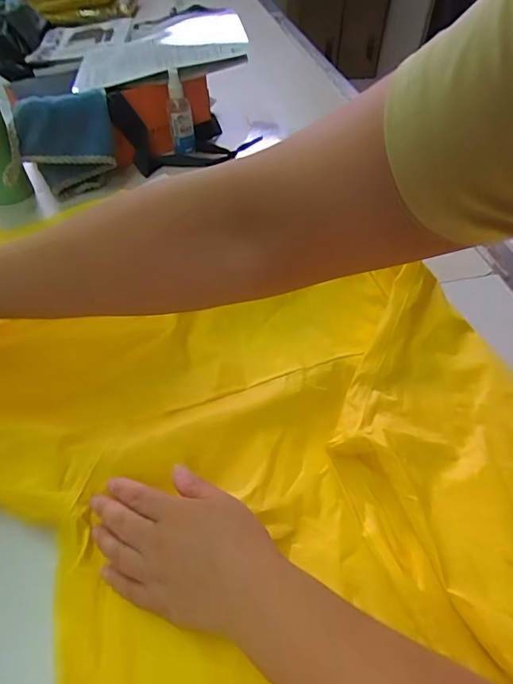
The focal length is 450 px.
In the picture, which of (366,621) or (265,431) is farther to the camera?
(265,431)

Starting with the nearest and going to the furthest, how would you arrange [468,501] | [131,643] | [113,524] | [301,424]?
[131,643]
[113,524]
[468,501]
[301,424]

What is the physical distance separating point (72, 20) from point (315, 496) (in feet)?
4.971

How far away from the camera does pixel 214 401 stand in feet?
1.412

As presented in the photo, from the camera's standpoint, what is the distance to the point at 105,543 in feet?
1.103

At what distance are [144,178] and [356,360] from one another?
48.6cm

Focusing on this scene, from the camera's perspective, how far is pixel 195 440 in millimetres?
396

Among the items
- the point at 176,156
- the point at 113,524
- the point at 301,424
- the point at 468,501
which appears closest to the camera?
the point at 113,524

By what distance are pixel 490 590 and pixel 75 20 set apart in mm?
1634

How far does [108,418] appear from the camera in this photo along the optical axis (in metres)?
0.402

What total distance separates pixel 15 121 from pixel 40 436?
18.89 inches

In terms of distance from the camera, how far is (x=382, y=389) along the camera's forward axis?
0.450m

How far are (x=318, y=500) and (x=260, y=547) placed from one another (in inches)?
4.12

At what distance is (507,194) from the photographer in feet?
0.662

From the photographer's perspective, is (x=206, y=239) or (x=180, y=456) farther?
(x=180, y=456)

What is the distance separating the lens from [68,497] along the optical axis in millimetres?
355

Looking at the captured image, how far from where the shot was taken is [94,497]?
1.189 ft

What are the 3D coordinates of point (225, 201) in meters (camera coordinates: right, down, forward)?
(-0.019, -0.083, 0.265)

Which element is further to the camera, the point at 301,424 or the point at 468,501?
the point at 301,424

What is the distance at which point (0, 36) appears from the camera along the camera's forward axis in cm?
92.4

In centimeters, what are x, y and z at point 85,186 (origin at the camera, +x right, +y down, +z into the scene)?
(-27.2, -24.8, 71.2)

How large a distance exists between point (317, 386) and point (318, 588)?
20.9cm

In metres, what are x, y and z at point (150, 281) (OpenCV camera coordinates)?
(-0.071, -0.040, 0.298)
